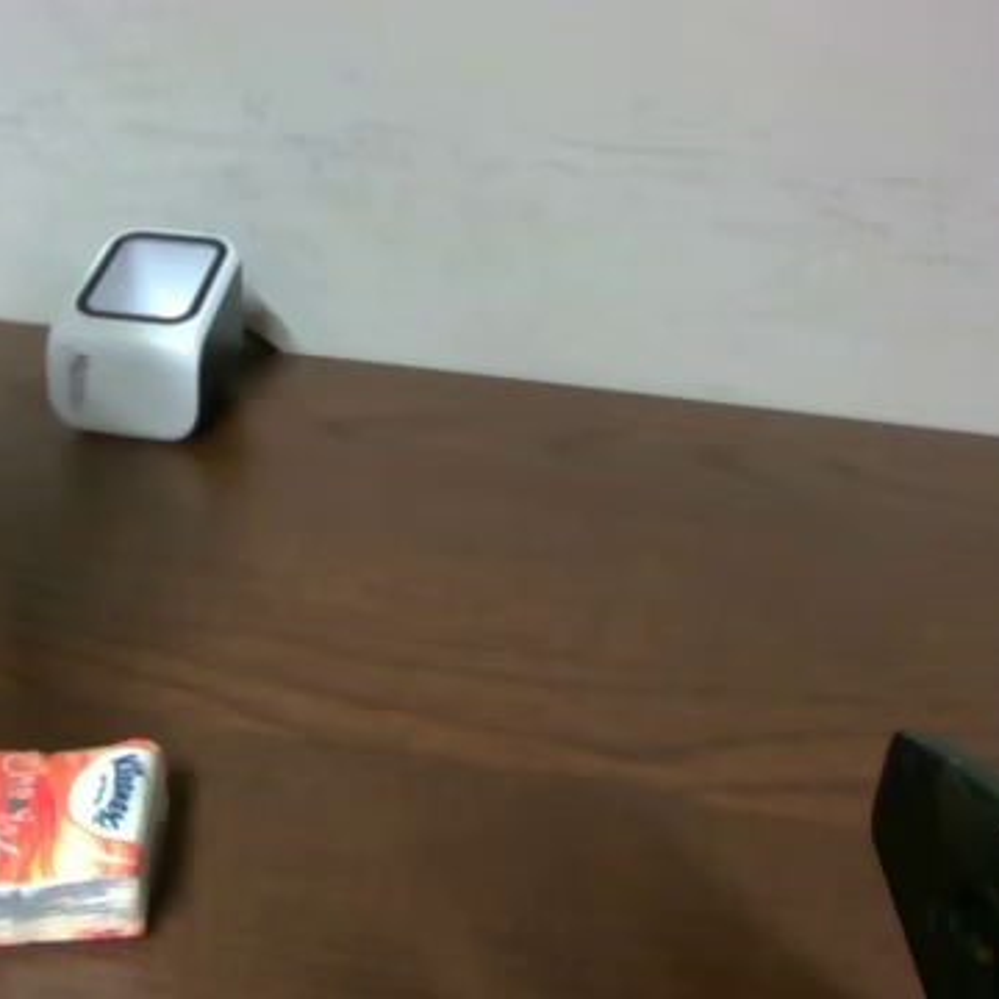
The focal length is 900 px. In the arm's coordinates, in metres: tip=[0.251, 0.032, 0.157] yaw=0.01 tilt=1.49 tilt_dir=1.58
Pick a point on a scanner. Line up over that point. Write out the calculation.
Scanner: at (145, 298)
Spot straight below the gripper: below the image
Gap right in the image ≈ -0.146 m
Gap up in the image ≈ 0.418 m
Image right, in the arm's axes = (cos(yaw), sin(yaw)) = (cos(0.01), sin(0.01)) = (1.000, 0.010)
Image up, in the arm's axes = (-sin(yaw), cos(yaw)) = (-0.010, 1.000)
Move = gap right × image right + gap up × image up = -0.146 × (1.000, 0.010) + 0.418 × (-0.010, 1.000) = (-0.150, 0.417) m
Goal = tip + move = (0.251, 0.032) + (-0.150, 0.417) = (0.101, 0.449) m
Length of the move = √((-0.150)² + 0.417²) = 0.443 m
Lined up before the move (within 0.02 m)? 0.443 ≥ 0.02, so no
